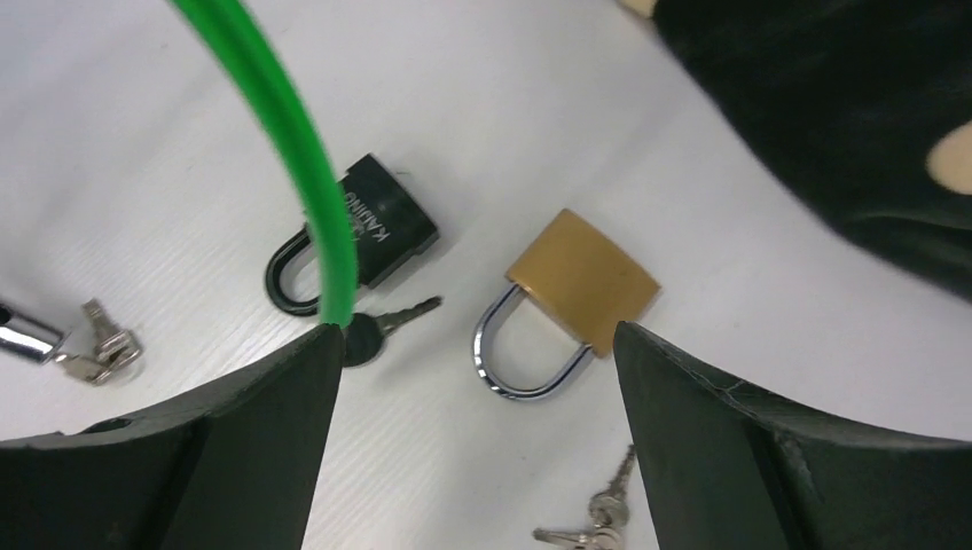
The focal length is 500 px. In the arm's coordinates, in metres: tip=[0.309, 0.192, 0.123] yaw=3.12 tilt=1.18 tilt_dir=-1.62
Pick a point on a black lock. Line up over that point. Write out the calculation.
Black lock: at (396, 232)
Going straight down, the gripper lands at: (466, 370)
Error right in the image ≈ -0.036 m
Error up in the image ≈ 0.065 m
Image right, in the arm's axes = (cos(yaw), sin(yaw)) = (cos(3.12), sin(3.12)) = (-1.000, 0.022)
Image up, in the arm's axes = (-sin(yaw), cos(yaw)) = (-0.022, -1.000)
Move = error right * image right + error up * image up = -0.036 * (-1.000, 0.022) + 0.065 * (-0.022, -1.000) = (0.035, -0.066) m
Goal = tip + move = (0.309, 0.192) + (0.035, -0.066) = (0.344, 0.126) m
Distance to move = sqrt(0.035^2 + (-0.066)^2) = 0.075 m
Lined up before the move (within 0.02 m)? 0.075 >= 0.02, so no
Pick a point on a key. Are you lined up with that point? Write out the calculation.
Key: at (369, 329)
Going straight down, the gripper lands at: (466, 370)
Error right in the image ≈ -0.050 m
Error up in the image ≈ 0.020 m
Image right, in the arm's axes = (cos(yaw), sin(yaw)) = (cos(3.12), sin(3.12)) = (-1.000, 0.022)
Image up, in the arm's axes = (-sin(yaw), cos(yaw)) = (-0.022, -1.000)
Move = error right * image right + error up * image up = -0.050 * (-1.000, 0.022) + 0.020 * (-0.022, -1.000) = (0.050, -0.021) m
Goal = tip + move = (0.309, 0.192) + (0.050, -0.021) = (0.359, 0.171) m
Distance to move = sqrt(0.050^2 + (-0.021)^2) = 0.054 m
Lined up (within 0.02 m)? 0.054 >= 0.02, so no
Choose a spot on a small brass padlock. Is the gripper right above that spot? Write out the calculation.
Small brass padlock: at (592, 289)
Going straight down, the gripper lands at: (466, 370)
Error right in the image ≈ 0.064 m
Error up in the image ≈ 0.040 m
Image right, in the arm's axes = (cos(yaw), sin(yaw)) = (cos(3.12), sin(3.12)) = (-1.000, 0.022)
Image up, in the arm's axes = (-sin(yaw), cos(yaw)) = (-0.022, -1.000)
Move = error right * image right + error up * image up = 0.064 * (-1.000, 0.022) + 0.040 * (-0.022, -1.000) = (-0.065, -0.039) m
Goal = tip + move = (0.309, 0.192) + (-0.065, -0.039) = (0.244, 0.153) m
Distance to move = sqrt((-0.065)^2 + (-0.039)^2) = 0.076 m
Lined up (within 0.02 m)? 0.076 >= 0.02, so no
